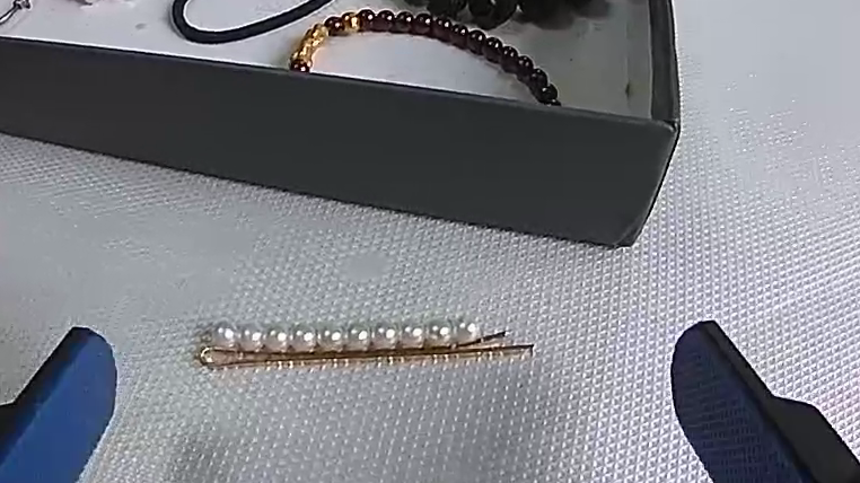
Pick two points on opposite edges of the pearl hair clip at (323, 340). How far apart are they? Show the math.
Physical size ≈ 6.4 cm
Edge pixels: (199, 346), (504, 332)
Size in the image = √((504 − 199)² + (346 − 332)²) = 305 px
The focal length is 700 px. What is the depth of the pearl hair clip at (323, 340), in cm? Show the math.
Distance = focal length × physical size ÷ size in the image = 700 × 6.4 ÷ 305 = 14.7 cm
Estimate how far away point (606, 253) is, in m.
0.153
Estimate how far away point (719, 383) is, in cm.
9.0
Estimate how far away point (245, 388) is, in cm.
13.5
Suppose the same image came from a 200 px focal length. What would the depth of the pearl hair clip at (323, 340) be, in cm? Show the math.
Distance = focal length × physical size ÷ size in the image = 200 × 6.4 ÷ 305 = 4.2 cm
